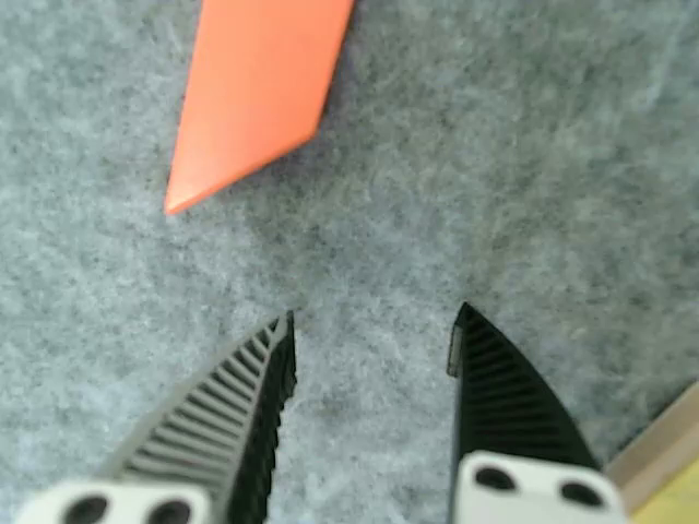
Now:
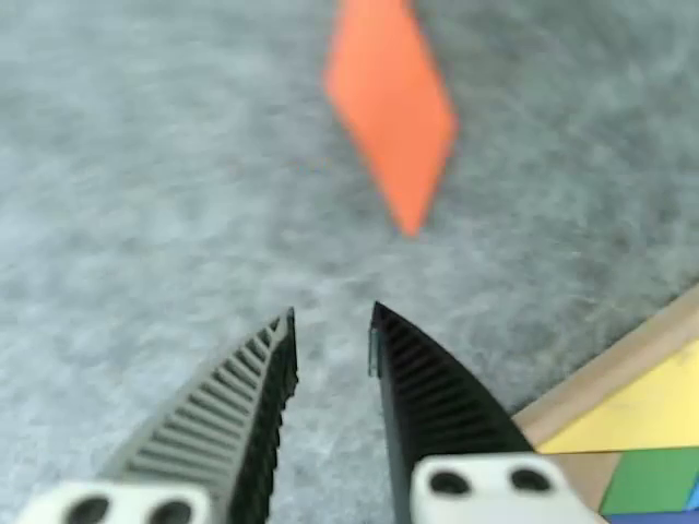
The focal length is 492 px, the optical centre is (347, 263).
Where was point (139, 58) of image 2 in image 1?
[16, 231]
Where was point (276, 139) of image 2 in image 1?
[193, 276]
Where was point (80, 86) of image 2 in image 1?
out of view
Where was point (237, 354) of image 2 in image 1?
on the gripper
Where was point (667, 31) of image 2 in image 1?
[634, 40]
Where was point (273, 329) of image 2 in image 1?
on the gripper
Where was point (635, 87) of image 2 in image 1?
[608, 118]
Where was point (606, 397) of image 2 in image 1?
[669, 475]
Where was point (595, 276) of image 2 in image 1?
[621, 339]
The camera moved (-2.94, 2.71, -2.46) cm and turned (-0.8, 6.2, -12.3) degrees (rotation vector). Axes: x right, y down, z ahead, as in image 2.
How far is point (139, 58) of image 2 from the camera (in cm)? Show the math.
In image 1: (16, 231)
Lens distortion: small
Corrected for the turn = (16, 231) rotated by (0.8, -6.2, 12.3) degrees = (-51, 139)
Parallax in x = -51 - 139 = -190 px
Pixels from centre = -51 - 347 = -398 px
Depth = (focal length · move right - pixels from centre · move ahead) / parallax = (492 · (-2.94) - (-398) · (-2.46)) / (-190) = (-1446.48 - 979.08) / (-190) = -2425.56 / (-190) = 12.8 cm
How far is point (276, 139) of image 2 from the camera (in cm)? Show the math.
In image 1: (193, 276)
Lens distortion: small
Corrected for the turn = (193, 276) rotated by (0.8, -6.2, 12.3) degrees = (134, 229)
Parallax in x = 134 - 276 = -142 px
Pixels from centre = 134 - 347 = -213 px
Depth = (focal length · move right - pixels from centre · move ahead) / parallax = (492 · (-2.94) - (-213) · (-2.46)) / (-142) = (-1446.48 - 523.98) / (-142) = -1970.46 / (-142) = 13.9 cm
